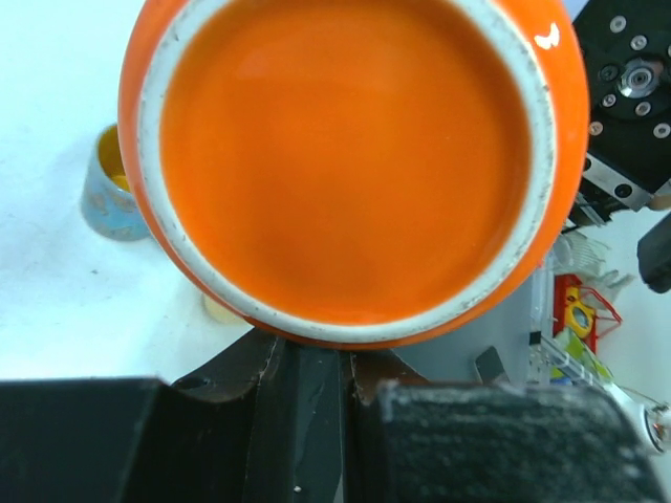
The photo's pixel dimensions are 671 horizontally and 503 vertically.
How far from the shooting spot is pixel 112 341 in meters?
0.425

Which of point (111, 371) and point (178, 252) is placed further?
point (111, 371)

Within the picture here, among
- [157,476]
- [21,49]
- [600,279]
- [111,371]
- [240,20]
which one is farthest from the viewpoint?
[600,279]

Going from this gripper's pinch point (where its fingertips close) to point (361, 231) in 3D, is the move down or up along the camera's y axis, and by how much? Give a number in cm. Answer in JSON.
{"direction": "up", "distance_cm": 2.2}

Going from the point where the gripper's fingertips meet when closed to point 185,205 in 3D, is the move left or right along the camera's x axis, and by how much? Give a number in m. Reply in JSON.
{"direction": "left", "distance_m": 0.024}

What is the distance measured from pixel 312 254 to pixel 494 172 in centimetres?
3.7

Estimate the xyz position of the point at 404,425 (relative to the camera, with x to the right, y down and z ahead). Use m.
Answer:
(0.005, 0.013, 0.032)

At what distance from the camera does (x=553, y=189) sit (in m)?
0.071

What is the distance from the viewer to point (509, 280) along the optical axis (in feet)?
0.259

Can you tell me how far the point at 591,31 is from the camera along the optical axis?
181 mm

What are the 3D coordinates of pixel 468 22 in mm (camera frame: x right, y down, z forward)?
(21, -36, 63)

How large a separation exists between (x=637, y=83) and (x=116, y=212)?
0.410 meters

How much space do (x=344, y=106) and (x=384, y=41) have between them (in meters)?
0.013

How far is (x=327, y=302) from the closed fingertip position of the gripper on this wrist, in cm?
6.5

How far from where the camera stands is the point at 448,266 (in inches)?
3.16

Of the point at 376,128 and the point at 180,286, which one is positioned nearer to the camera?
the point at 376,128

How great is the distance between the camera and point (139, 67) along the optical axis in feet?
0.237

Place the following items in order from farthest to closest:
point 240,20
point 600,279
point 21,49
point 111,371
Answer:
point 600,279 → point 21,49 → point 111,371 → point 240,20

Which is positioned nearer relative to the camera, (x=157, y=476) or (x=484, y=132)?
(x=157, y=476)

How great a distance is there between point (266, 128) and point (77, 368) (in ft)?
1.385

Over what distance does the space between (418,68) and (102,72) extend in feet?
1.876

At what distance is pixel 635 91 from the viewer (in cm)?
17.9

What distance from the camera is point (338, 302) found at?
84 millimetres

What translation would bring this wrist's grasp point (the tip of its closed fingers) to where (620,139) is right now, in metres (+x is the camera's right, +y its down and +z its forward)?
(0.138, -0.071, 0.039)

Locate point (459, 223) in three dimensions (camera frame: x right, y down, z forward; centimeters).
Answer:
(2.4, -0.6, 7.9)

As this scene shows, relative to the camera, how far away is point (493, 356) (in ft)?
2.616

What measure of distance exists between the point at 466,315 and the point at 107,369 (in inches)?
16.93
